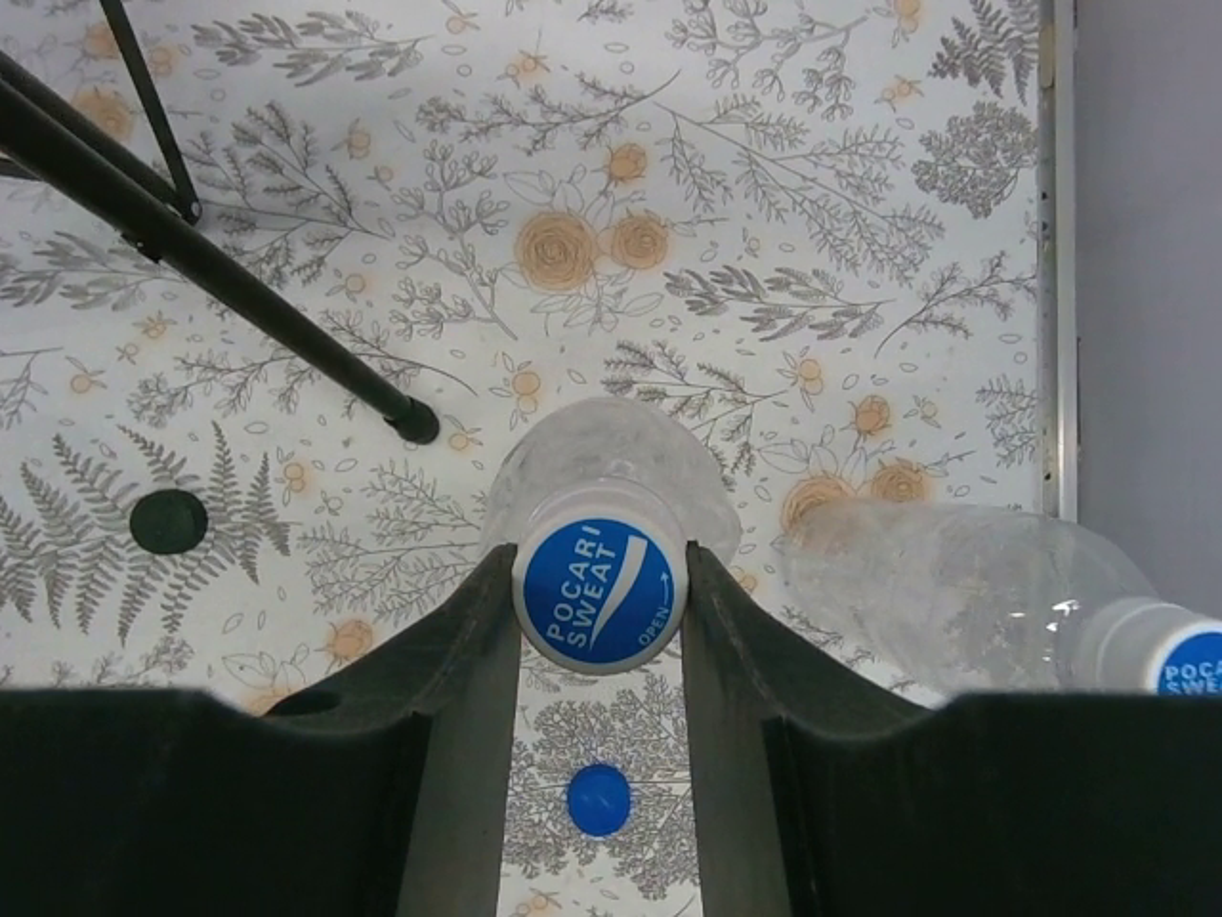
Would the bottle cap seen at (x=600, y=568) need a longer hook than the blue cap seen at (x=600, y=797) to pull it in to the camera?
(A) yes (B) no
(B)
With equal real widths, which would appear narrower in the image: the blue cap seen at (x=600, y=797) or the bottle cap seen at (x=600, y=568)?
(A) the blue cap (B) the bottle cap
(A)
